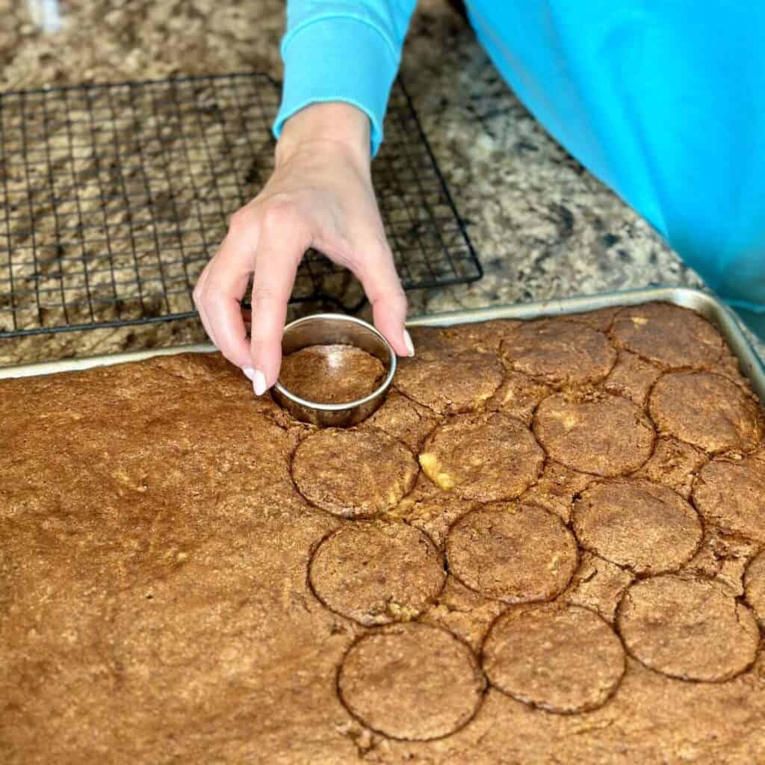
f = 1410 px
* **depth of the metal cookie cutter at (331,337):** 77.8 centimeters
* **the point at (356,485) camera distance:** 71.9 centimeters
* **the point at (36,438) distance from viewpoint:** 72.4 centimeters
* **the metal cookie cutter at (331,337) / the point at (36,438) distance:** 16.8 centimeters
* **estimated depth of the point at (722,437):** 75.2 centimeters
